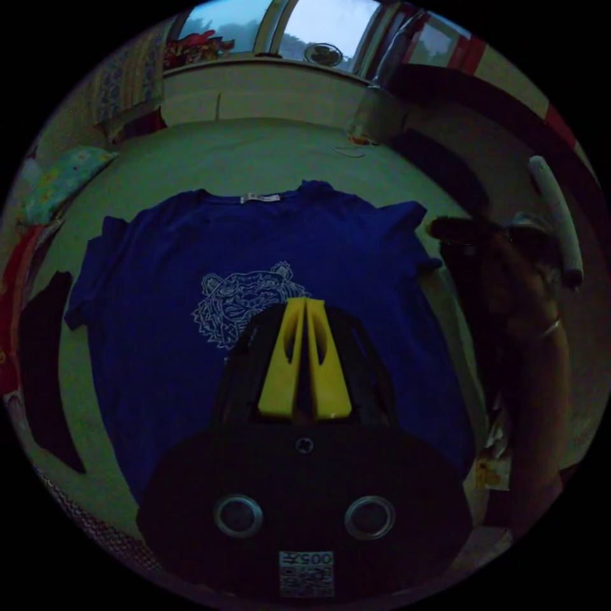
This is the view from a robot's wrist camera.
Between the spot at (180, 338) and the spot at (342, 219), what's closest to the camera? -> The spot at (180, 338).
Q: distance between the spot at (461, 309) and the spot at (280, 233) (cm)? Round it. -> 63 cm.
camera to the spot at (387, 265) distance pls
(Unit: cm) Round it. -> 44 cm.
